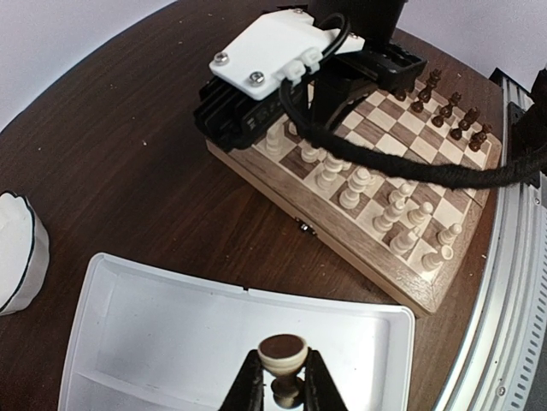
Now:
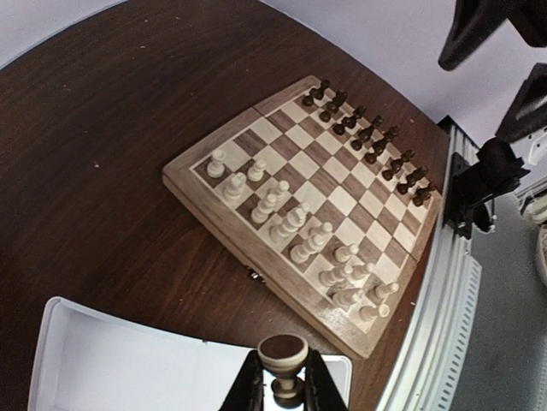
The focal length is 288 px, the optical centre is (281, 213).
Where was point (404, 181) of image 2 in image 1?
[456, 126]
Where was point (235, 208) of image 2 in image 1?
[278, 160]
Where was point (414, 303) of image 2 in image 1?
[484, 256]
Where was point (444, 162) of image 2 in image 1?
[499, 112]
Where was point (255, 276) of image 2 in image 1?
[305, 227]
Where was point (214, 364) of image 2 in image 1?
[262, 322]
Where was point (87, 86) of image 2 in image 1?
[132, 82]
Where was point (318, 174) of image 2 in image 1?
[363, 124]
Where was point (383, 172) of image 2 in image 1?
[432, 119]
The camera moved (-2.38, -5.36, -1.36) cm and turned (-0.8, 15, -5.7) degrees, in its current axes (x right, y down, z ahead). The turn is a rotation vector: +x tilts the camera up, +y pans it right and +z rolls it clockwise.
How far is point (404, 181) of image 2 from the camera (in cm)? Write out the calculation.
Match in image 1: (456, 126)
Lens distortion: too large to triangulate
Depth by eye ≈ 39.0 cm
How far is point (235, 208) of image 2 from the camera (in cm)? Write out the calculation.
Match in image 1: (278, 160)
Lens distortion: small
Without the rotation = (278, 160) rotated by (0.8, -15, 5.7) degrees = (206, 150)
Shift in y = 150 - 208 = -58 px
Pixels from centre = 150 - 213 = -63 px
Depth = (focal length * move down - pixels from centre * move ahead) / shift = (288 * (-5.36) - (-63) * (-1.36)) / (-58) = (-1543.68 - 85.68) / (-58) = -1629.36 / (-58) = 28.1 cm
